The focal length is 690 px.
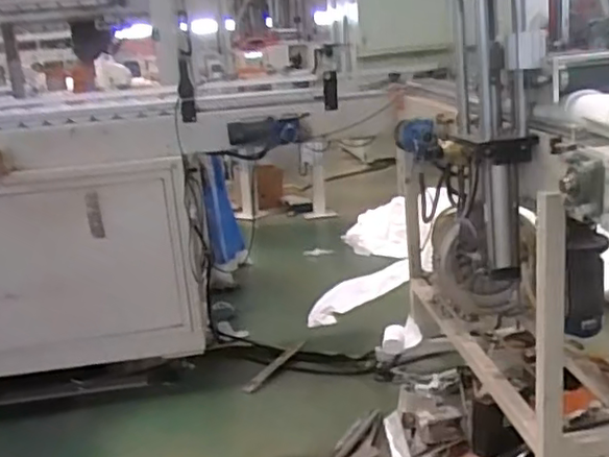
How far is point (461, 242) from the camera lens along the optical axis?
191.4 centimetres

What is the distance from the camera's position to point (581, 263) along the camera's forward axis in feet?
4.887

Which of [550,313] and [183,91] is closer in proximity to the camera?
[550,313]

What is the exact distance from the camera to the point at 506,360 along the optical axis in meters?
2.188

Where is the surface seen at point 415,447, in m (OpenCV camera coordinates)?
(0.324, 0.638, 2.004)

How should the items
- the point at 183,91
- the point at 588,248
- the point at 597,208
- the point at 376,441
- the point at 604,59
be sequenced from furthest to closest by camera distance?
the point at 183,91, the point at 376,441, the point at 588,248, the point at 604,59, the point at 597,208

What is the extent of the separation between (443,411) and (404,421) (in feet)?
0.430

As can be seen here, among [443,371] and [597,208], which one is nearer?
[597,208]

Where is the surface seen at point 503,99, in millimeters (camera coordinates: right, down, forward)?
(424, -275, 1457)

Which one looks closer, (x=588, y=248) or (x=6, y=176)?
(x=588, y=248)

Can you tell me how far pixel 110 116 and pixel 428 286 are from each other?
55.43 inches

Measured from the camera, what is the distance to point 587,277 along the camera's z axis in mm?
1498

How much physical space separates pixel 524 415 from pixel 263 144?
1.516 metres

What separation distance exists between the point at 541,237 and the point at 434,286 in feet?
3.210

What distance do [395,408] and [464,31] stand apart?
1265 mm

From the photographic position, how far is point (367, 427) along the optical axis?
7.000ft

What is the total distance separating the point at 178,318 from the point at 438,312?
40.74 inches

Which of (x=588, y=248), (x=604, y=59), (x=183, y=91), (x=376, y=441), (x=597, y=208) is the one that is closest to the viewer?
(x=597, y=208)

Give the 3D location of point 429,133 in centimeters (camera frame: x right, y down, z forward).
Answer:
(34.5, -26.4, 190.1)

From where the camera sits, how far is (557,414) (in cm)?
134.7

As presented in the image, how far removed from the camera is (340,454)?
203.4 cm

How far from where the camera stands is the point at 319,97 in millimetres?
2800

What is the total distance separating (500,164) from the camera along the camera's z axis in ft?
4.559
